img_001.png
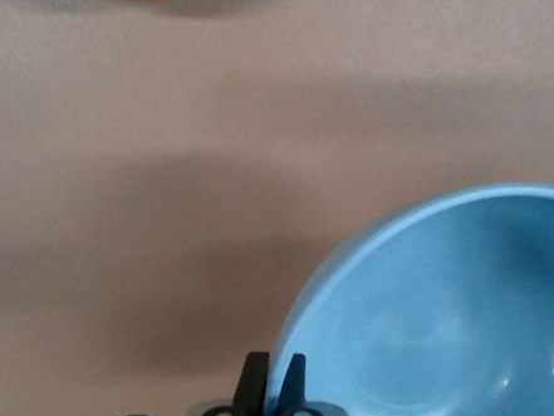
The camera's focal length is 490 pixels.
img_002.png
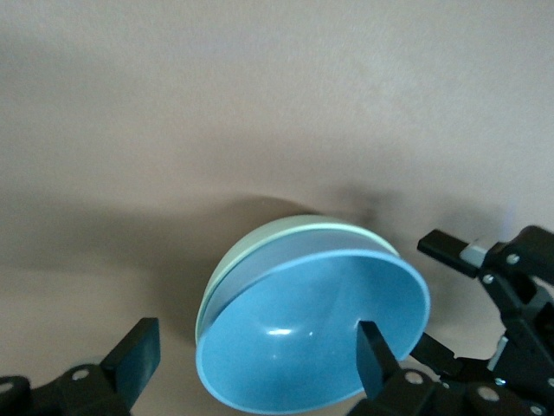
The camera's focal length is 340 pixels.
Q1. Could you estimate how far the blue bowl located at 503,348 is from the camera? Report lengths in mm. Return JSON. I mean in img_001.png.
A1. {"estimate_mm": 181}

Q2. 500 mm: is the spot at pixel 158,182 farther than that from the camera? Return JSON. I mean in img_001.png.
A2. {"estimate": false}

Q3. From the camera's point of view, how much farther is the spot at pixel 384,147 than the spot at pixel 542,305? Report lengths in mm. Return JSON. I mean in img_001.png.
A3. {"estimate_mm": 111}

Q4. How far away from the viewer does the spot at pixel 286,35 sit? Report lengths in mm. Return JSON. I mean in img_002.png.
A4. {"estimate_mm": 186}

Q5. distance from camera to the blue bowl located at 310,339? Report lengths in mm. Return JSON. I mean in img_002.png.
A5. {"estimate_mm": 250}

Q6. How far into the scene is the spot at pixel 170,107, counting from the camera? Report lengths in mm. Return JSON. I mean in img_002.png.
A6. {"estimate_mm": 187}

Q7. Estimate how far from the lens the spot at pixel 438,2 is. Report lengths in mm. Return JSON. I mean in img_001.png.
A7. {"estimate_mm": 263}

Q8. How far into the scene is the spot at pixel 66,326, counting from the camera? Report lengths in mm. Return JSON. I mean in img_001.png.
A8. {"estimate_mm": 282}

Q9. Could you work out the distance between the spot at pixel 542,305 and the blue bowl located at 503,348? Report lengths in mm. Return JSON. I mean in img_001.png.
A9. {"estimate_mm": 24}

